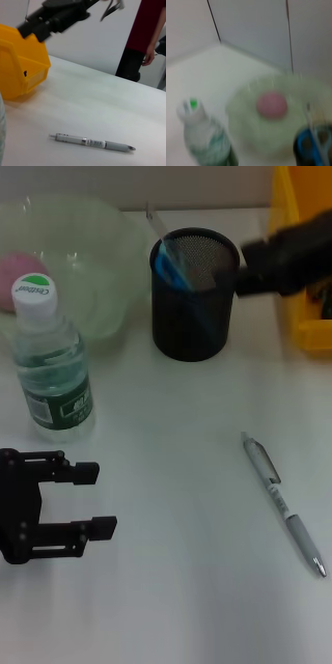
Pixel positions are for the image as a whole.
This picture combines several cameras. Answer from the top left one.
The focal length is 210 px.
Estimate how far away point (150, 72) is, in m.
2.082
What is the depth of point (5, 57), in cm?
37.8
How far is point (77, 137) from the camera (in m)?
0.347
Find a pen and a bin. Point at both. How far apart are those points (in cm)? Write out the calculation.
Pen: pixel (91, 141), depth ≈ 34.7 cm
Bin: pixel (21, 69), depth ≈ 37.9 cm
Gap in the image plane ≈ 17.3 cm
Depth gap = 37.9 − 34.7 = 3.2 cm
Total distance = √(gap in the image plane² + depth gap²) = √(17.3² + 3.2²) = 17.6 cm
